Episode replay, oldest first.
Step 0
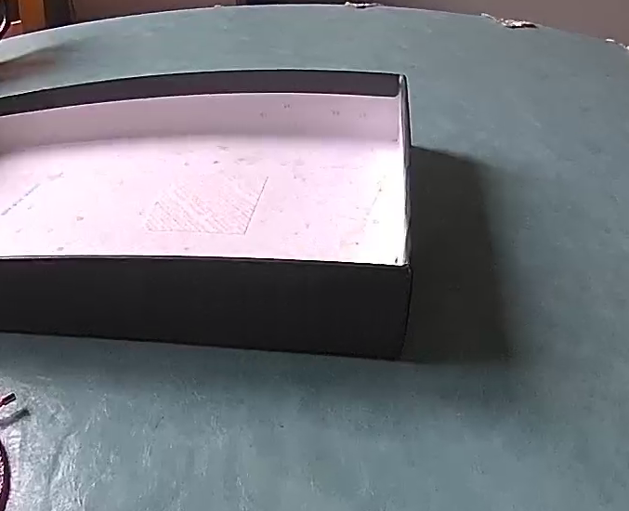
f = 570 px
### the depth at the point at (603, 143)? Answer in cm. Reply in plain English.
Roughly 33.7 cm.

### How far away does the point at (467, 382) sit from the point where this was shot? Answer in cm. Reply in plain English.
About 18.6 cm from the camera.

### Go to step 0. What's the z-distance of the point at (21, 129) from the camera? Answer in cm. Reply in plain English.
33.3 cm, roughly.

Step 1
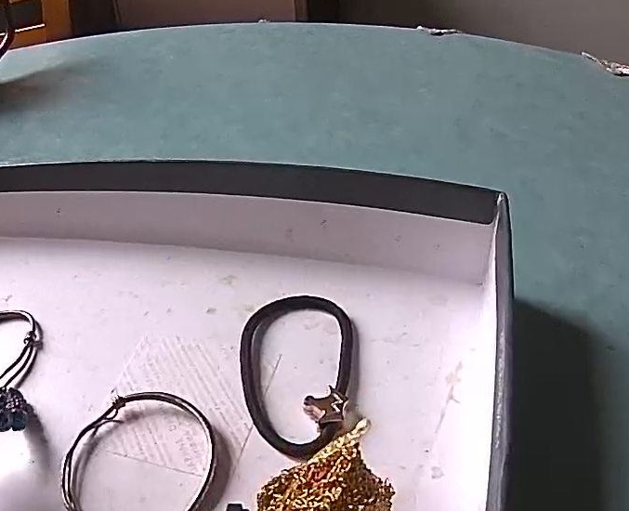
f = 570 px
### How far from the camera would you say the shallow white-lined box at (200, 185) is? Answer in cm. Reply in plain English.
About 21.3 cm from the camera.

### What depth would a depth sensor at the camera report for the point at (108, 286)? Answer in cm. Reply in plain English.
21.5 cm, roughly.

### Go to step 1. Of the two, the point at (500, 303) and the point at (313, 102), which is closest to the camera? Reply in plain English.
The point at (500, 303).

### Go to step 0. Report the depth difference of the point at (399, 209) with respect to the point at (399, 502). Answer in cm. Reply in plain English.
The point at (399, 209) sits 11.1 cm further back.

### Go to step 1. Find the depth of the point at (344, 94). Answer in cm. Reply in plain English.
Estimated at 35.7 cm.

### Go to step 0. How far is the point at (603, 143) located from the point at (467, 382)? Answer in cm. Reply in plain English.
Around 23.6 cm.

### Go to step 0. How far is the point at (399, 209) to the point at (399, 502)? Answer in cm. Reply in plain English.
The distance is about 14.4 cm.

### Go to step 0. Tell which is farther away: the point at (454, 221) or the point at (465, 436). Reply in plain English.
The point at (454, 221) is further.

